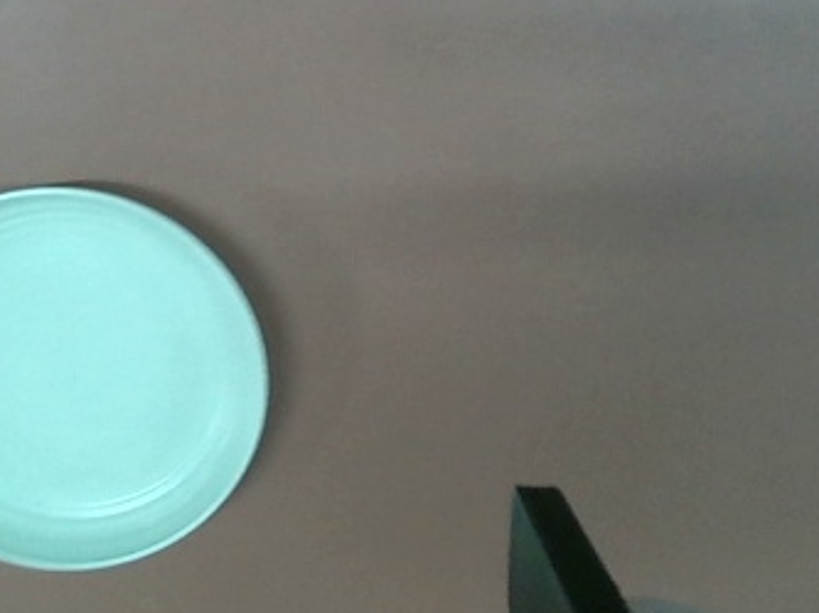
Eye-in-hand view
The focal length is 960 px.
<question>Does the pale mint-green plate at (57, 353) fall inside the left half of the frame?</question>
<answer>yes</answer>
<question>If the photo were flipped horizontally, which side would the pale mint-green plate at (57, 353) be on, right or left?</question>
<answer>right</answer>
